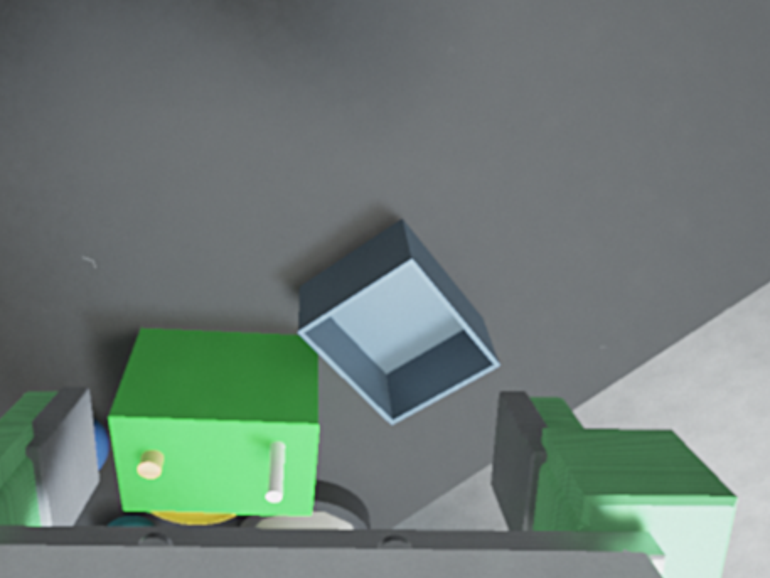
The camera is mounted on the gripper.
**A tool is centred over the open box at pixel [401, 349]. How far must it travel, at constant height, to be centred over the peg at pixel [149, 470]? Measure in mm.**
126

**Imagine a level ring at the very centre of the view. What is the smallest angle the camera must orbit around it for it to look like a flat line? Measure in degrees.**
56

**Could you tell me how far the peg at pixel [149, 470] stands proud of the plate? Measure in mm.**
8

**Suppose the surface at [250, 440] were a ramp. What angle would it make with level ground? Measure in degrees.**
0

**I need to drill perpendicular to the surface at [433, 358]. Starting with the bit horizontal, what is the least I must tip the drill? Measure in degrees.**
1

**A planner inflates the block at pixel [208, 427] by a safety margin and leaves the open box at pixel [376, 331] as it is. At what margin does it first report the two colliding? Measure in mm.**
12

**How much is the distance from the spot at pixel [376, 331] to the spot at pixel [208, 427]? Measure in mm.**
105

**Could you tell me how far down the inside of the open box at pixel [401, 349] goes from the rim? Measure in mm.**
37

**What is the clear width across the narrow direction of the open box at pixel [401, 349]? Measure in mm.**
61

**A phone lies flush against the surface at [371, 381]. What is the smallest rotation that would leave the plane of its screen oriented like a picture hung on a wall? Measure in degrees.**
0

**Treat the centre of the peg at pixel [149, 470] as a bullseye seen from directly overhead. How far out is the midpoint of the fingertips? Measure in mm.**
155

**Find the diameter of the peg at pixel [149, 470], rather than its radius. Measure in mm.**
10

